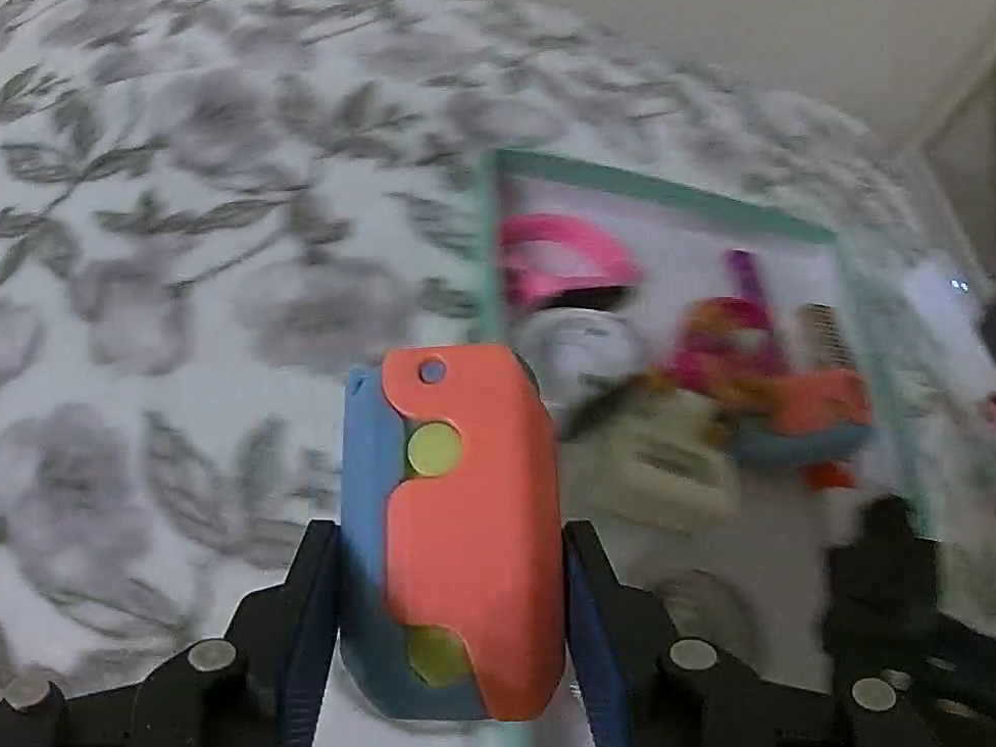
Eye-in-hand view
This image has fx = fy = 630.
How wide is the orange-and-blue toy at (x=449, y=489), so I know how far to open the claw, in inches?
I'd say 1.5 inches.
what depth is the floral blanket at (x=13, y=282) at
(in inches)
9.0 inches.
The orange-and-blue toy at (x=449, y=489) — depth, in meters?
Roughly 0.108 meters.
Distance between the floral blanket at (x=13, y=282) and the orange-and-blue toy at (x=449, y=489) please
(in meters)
About 0.234 meters apart.
